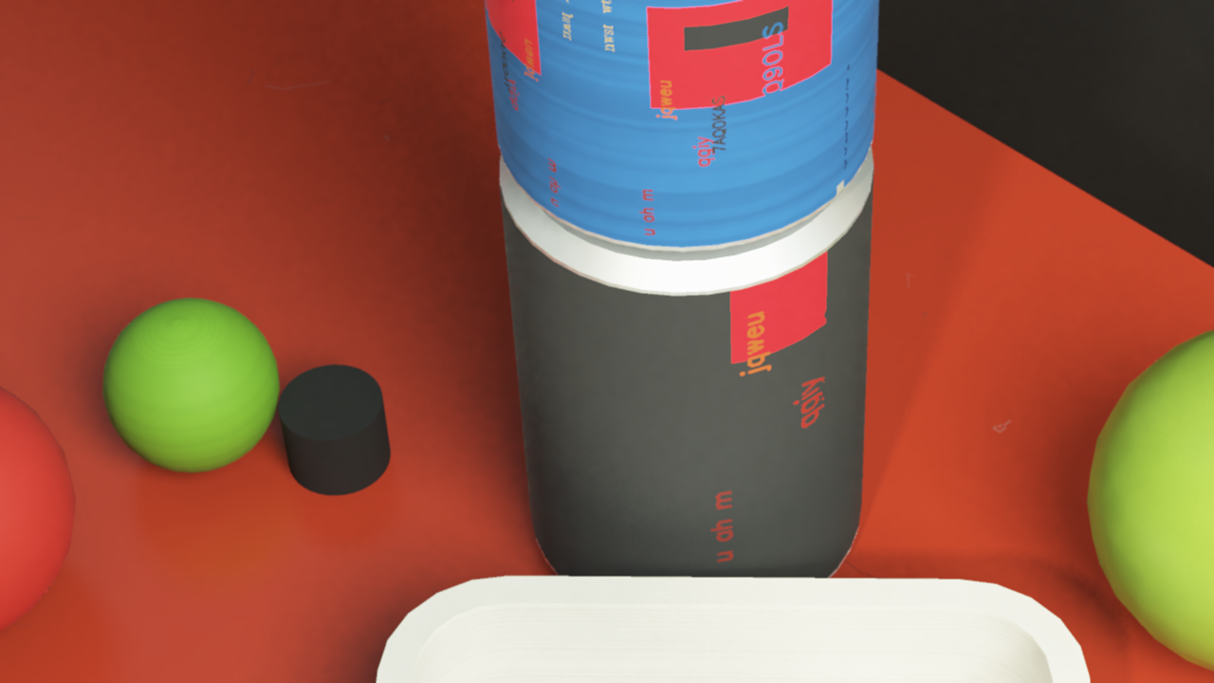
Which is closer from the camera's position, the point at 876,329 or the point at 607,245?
the point at 607,245

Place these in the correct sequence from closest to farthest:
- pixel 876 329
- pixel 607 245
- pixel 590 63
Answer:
pixel 590 63 → pixel 607 245 → pixel 876 329

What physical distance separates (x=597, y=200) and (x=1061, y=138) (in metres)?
0.466

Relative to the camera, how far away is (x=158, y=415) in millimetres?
607

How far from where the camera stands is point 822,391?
0.552 meters

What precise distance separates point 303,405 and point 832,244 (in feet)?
0.495

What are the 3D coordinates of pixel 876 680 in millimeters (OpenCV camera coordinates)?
(56, 70, 570)

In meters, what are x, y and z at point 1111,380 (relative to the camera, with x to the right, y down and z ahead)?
(0.118, 0.009, 0.641)

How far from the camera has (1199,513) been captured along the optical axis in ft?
1.764

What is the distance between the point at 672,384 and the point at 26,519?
0.143 metres

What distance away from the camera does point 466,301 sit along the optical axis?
66.9 centimetres

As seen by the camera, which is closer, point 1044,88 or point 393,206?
point 393,206

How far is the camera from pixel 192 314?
614 millimetres

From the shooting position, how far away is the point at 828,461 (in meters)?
0.569

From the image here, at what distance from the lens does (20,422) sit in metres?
0.582

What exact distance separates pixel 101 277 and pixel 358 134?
0.260 feet

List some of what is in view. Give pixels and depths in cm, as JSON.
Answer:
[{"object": "cap", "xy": [335, 430], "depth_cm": 61.5}]

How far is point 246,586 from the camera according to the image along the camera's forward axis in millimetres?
609
